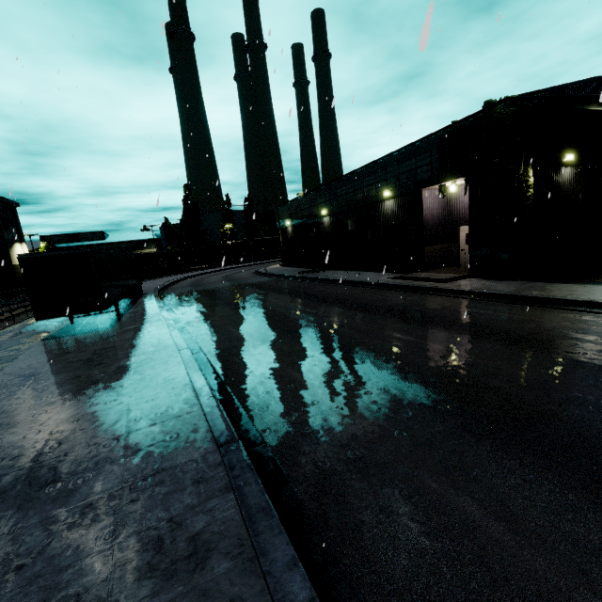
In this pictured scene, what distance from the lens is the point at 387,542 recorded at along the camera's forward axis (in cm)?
309

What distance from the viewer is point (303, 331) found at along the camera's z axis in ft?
35.5

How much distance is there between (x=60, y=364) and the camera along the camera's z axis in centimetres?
945

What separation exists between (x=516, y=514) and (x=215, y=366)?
7070mm

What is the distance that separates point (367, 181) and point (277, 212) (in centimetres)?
1907

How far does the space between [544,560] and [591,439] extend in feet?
7.49

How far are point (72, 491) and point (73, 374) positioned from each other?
218 inches

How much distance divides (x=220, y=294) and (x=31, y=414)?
1683 centimetres

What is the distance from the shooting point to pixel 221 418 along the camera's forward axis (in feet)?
17.2

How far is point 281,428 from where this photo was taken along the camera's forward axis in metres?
5.23

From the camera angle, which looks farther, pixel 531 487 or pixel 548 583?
pixel 531 487

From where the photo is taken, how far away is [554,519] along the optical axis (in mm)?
3121

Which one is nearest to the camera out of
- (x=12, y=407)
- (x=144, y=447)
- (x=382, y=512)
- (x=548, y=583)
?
(x=548, y=583)

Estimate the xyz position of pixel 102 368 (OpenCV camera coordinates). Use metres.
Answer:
(-5.71, 1.93, 8.64)

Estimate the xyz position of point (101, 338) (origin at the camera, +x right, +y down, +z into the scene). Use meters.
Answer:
(-8.18, 1.52, 12.32)

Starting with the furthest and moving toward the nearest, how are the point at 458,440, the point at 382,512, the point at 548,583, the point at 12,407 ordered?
1. the point at 12,407
2. the point at 458,440
3. the point at 382,512
4. the point at 548,583

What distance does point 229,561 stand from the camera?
2826 mm

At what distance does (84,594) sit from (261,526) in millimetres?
1608

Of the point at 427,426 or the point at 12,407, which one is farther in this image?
the point at 12,407

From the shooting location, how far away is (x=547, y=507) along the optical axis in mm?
3260

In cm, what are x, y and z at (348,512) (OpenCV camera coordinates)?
(55, 244, 348)

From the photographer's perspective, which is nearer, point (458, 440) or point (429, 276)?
point (458, 440)

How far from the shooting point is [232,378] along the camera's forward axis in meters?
7.53
